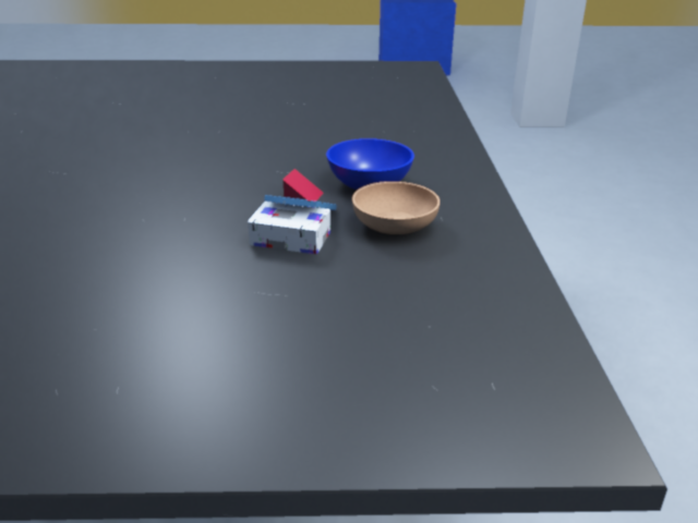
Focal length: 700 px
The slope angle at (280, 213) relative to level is 0 deg.
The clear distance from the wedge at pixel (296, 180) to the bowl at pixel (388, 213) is 8.0 centimetres.
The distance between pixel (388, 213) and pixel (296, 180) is 15.1 centimetres.
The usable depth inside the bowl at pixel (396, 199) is 3.4 centimetres.
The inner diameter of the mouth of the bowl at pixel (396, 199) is 11.2 centimetres.
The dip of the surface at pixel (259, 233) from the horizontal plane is 90 deg.
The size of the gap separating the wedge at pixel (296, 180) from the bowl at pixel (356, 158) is 3.0 centimetres.
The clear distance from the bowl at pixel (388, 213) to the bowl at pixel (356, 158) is 1.8 centimetres.
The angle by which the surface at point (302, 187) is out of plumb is 56 deg.
